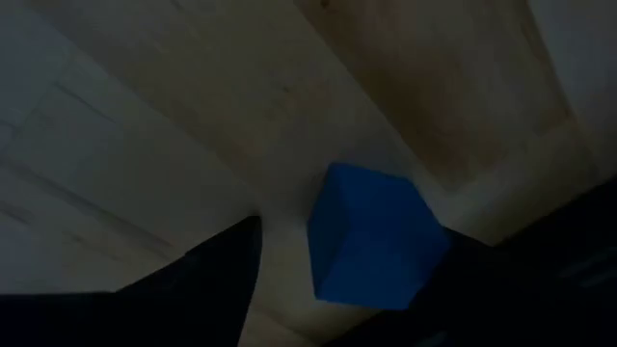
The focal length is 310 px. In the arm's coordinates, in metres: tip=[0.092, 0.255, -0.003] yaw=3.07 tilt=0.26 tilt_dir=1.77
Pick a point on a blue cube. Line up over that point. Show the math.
Blue cube: at (377, 236)
Where the gripper would land: (342, 229)
Error right in the image ≈ 0.005 m
Error up in the image ≈ 0.016 m, after correcting for the viewing angle (in raw pixels, the point is below the landing spot)
Image right, in the arm's axes = (cos(yaw), sin(yaw)) = (cos(3.07), sin(3.07)) = (-0.997, 0.072)
Image up, in the arm's axes = (-sin(yaw), cos(yaw)) = (-0.072, -0.997)
Move = error right × image right + error up × image up = 0.005 × (-0.997, 0.072) + 0.016 × (-0.072, -0.997) = (-0.006, -0.016) m
New position = tip + move = (0.092, 0.255) + (-0.006, -0.016) = (0.086, 0.239) m
Length of the move = √((-0.006)² + (-0.016)²) = 0.017 m
Already lined up (within 0.02 m)? 0.017 < 0.02, so yes
